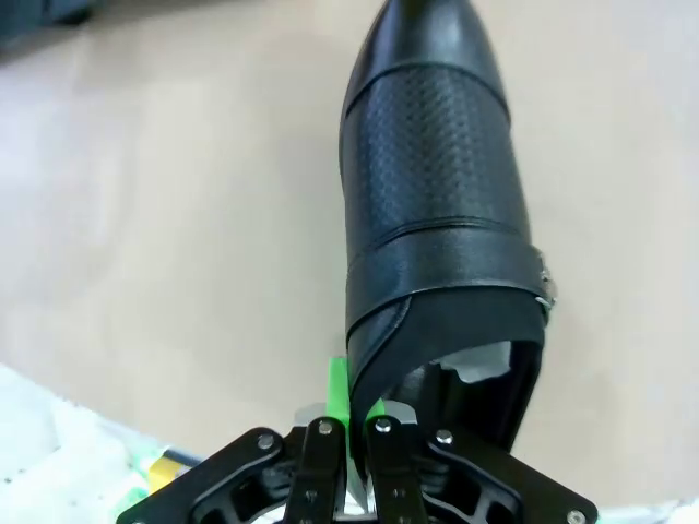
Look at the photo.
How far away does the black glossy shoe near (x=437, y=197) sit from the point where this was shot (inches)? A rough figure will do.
The camera is 5 inches from the black glossy shoe near (x=437, y=197).
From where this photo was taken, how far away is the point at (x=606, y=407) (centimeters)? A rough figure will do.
Approximately 24 centimeters.
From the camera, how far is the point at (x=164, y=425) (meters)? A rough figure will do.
It's roughly 0.31 meters from the lens.
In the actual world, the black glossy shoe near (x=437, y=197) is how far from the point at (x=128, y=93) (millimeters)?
Straight line: 312 millimeters.
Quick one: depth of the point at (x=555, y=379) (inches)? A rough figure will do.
The point at (x=555, y=379) sits about 10 inches away.
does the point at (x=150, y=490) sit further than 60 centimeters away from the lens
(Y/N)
N.
